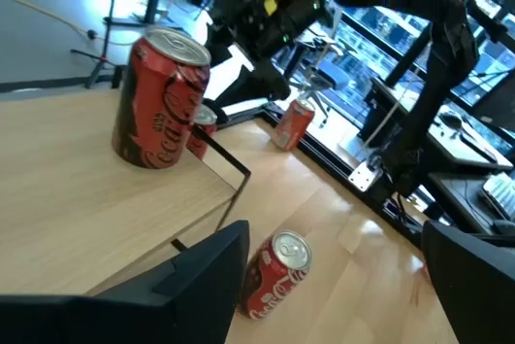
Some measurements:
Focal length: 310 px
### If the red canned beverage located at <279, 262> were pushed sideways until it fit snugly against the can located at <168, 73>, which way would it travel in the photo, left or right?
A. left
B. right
A

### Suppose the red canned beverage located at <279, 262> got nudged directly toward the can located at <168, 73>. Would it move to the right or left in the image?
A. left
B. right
A

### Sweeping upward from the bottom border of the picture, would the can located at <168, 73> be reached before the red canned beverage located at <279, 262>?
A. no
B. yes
A

